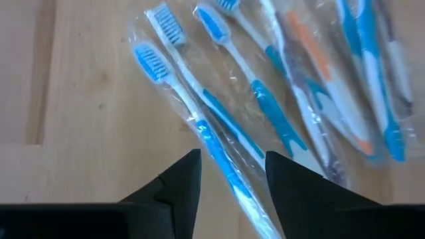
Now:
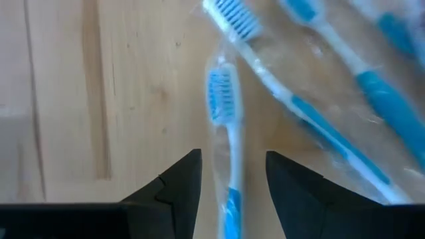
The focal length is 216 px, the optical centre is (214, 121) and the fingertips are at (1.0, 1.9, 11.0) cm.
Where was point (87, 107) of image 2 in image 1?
[31, 76]
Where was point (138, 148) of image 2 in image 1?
[74, 119]
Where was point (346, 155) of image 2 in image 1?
[237, 136]
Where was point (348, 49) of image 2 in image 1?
[245, 63]
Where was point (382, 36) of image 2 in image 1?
[268, 60]
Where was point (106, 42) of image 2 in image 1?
[60, 27]
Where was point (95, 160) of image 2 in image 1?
[29, 127]
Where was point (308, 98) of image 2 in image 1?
[214, 93]
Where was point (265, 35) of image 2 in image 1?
[188, 44]
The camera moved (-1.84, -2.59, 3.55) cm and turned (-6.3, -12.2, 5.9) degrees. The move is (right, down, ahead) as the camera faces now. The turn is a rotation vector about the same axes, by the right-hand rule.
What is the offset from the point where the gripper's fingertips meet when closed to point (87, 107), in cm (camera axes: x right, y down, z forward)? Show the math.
Same point in image 1: (31, 76)
Lens distortion: small
Without the rotation = (31, 76) rotated by (6.3, 12.2, -5.9) degrees = (92, 74)
Parallax in y = 74 - 107 = -33 px
Pixels from centre = 74 - 121 = -47 px
Depth = (focal length * move down - pixels from centre * move ahead) / parallax = (216 * (-2.59) - (-47) * 3.55) / (-33) = (-559.44 - (-166.85)) / (-33) = -392.59 / (-33) = 11.9 cm
Right of the camera = (x - centre x) * depth / focal length = (87 - 214) * 11.9 / 216 = -7.0 cm
Down from the camera = (y - centre y) * depth / focal length = (107 - 121) * 11.9 / 216 = -0.8 cm
From the fingertips = (right, down, depth) - fingertips = (-7.0, -0.8, 11.9) - (1.0, 1.9, 11.0) = (-8.0, -2.7, 0.9) cm
Would the fingertips close on that exact spot? no
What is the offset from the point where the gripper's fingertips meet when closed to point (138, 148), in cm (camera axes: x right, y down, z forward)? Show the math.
Same point in image 1: (74, 119)
Lens distortion: small
Without the rotation = (74, 119) rotated by (6.3, 12.2, -5.9) degrees = (131, 107)
Parallax in y = 107 - 148 = -41 px
Pixels from centre = 107 - 121 = -14 px
Depth = (focal length * move down - pixels from centre * move ahead) / parallax = (216 * (-2.59) - (-14) * 3.55) / (-41) = (-559.44 - (-49.7)) / (-41) = -509.74 / (-41) = 12.4 cm
Right of the camera = (x - centre x) * depth / focal length = (138 - 214) * 12.4 / 216 = -4.4 cm
Down from the camera = (y - centre y) * depth / focal length = (148 - 121) * 12.4 / 216 = 1.6 cm
From the fingertips = (right, down, depth) - fingertips = (-4.4, 1.6, 12.4) - (1.0, 1.9, 11.0) = (-5.4, -0.3, 1.4) cm
Would the fingertips close on that exact spot? no
